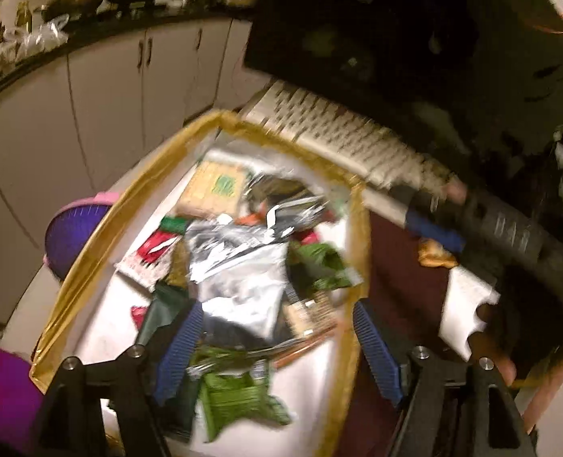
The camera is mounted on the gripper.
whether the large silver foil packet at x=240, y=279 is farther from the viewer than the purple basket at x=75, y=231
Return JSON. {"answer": false}
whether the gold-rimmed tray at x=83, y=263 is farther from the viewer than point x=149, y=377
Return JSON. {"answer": true}
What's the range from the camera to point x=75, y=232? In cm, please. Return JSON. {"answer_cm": 30.5}
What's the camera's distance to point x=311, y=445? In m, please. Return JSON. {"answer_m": 0.120}
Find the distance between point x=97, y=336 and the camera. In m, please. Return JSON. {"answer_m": 0.120}
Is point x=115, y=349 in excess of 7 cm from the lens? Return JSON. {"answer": true}
